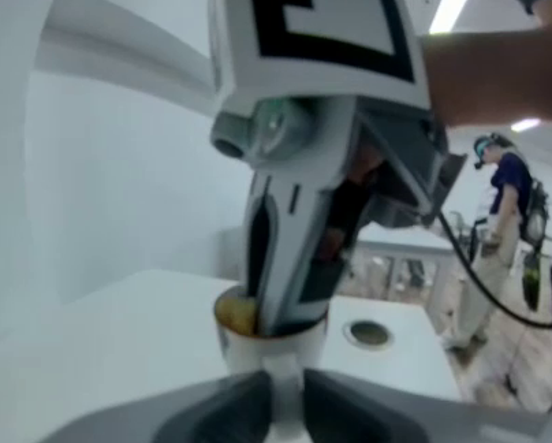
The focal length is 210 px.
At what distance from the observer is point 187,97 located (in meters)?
0.868

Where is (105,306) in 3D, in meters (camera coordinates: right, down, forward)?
(-0.301, 0.133, 0.280)

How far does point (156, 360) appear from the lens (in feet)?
0.563

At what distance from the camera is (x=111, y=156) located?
0.554m

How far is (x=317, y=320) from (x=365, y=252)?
84.8 cm

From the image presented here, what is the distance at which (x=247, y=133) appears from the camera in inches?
4.77

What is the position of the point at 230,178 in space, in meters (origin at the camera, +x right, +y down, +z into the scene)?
(-0.266, -0.257, 1.217)

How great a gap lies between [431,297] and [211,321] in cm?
107.0

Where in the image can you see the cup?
[253, 338]

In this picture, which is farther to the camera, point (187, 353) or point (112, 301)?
point (112, 301)

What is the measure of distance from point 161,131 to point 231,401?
3.001 ft

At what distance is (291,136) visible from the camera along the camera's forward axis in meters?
0.096

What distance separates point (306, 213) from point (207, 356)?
0.191m

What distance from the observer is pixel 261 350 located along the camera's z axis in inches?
3.95

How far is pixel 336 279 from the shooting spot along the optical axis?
103mm

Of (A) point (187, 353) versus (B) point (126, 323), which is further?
(B) point (126, 323)

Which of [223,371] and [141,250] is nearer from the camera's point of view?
[223,371]

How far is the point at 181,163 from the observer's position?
849mm
